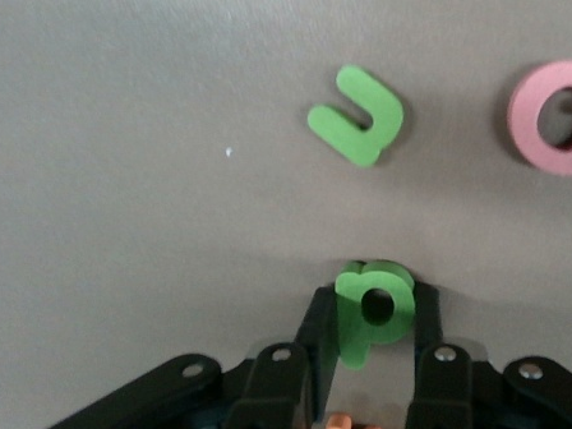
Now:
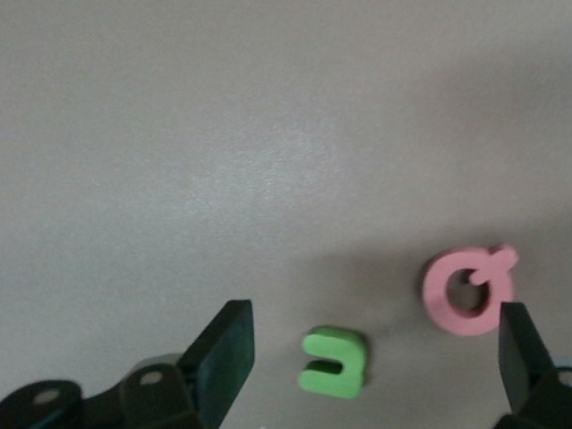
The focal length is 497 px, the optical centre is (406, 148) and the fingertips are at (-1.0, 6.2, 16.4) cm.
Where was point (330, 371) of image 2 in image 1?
[352, 122]
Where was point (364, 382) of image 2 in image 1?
[382, 159]
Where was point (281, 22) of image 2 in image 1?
out of view
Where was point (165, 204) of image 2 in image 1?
out of view
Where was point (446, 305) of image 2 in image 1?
[534, 120]
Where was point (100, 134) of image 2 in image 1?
out of view
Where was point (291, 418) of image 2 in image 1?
[272, 154]
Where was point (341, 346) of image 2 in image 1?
[382, 100]
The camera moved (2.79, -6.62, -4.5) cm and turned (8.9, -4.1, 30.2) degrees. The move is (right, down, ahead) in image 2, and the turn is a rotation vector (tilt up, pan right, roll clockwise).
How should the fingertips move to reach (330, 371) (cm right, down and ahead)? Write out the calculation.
Same point in image 1: (352, 122)
Lens distortion: small
Without the rotation = (352, 122) rotated by (-8.9, 4.1, -30.2) degrees = (400, 217)
Shift in y = 217 - 371 = -154 px
Pixels from centre = 217 - 148 = 69 px
Depth = (focal length × move down - pixels from centre × move ahead) / shift = (497 × (-6.62) - 69 × (-4.5)) / (-154) = (-3290.14 - (-310.5)) / (-154) = -2979.64 / (-154) = 19.3 cm
Right of the camera = (x - centre x) × depth / focal length = (330 - 406) × 19.3 / 497 = -3.0 cm
Down from the camera = (y - centre y) × depth / focal length = (371 - 148) × 19.3 / 497 = 8.7 cm
From the fingertips = (right, down, depth) - fingertips = (-3.0, 8.7, 19.3) - (-1.0, 6.2, 16.4) = (-2.0, 2.5, 2.9) cm
Between the fingers? no
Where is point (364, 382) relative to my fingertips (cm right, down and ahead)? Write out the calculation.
Same point in image 1: (382, 159)
Lens distortion: small
Without the rotation = (382, 159) rotated by (-8.9, 4.1, -30.2) degrees = (445, 235)
Shift in y = 235 - 382 = -147 px
Pixels from centre = 235 - 148 = 87 px
Depth = (focal length × move down - pixels from centre × move ahead) / shift = (497 × (-6.62) - 87 × (-4.5)) / (-147) = (-3290.14 - (-391.5)) / (-147) = -2898.64 / (-147) = 19.7 cm
Right of the camera = (x - centre x) × depth / focal length = (364 - 406) × 19.7 / 497 = -1.7 cm
Down from the camera = (y - centre y) × depth / focal length = (382 - 148) × 19.7 / 497 = 9.3 cm
From the fingertips = (right, down, depth) - fingertips = (-1.7, 9.3, 19.7) - (-1.0, 6.2, 16.4) = (-0.7, 3.1, 3.3) cm
Between the fingers? no
